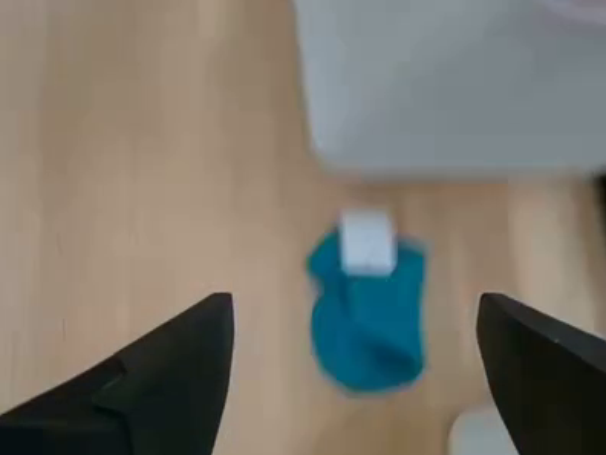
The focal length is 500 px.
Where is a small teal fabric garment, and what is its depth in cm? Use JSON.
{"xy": [368, 311], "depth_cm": 31.3}
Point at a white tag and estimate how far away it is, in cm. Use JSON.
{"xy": [368, 245], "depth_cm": 34.4}
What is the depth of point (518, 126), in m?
0.238
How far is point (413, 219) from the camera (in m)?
0.373
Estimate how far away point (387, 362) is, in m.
0.317
